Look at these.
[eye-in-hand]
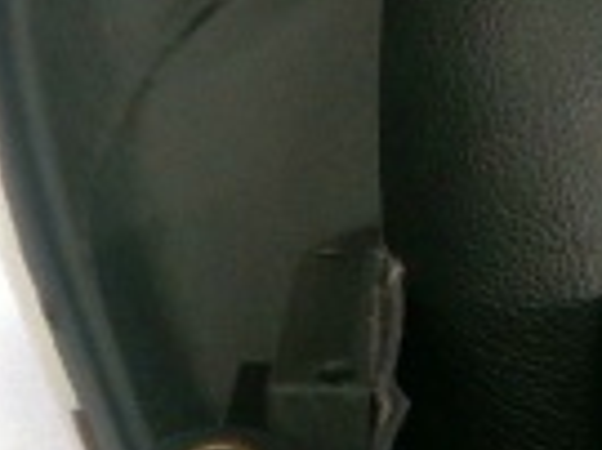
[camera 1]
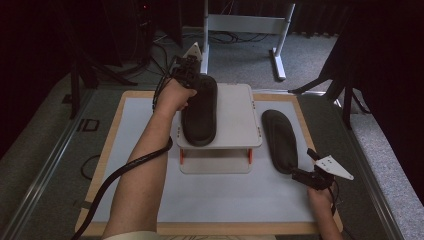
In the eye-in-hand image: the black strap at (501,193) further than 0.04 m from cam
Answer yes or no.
Yes
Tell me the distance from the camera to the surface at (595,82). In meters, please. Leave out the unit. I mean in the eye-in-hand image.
0.092
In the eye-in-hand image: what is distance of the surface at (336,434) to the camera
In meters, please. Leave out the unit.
0.076
